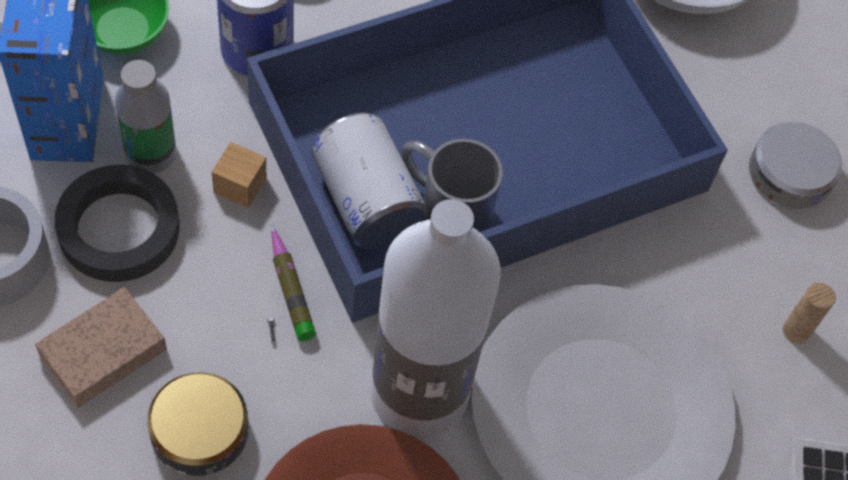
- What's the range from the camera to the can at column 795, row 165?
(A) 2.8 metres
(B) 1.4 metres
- B
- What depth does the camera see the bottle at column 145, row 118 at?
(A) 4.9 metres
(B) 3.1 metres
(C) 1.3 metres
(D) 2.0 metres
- C
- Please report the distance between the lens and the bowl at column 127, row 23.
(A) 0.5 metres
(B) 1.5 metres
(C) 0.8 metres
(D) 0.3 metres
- B
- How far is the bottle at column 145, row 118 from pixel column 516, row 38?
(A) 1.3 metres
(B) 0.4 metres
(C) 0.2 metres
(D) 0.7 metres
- B
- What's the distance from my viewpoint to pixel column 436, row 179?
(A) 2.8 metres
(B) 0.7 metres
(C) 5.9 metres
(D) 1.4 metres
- D
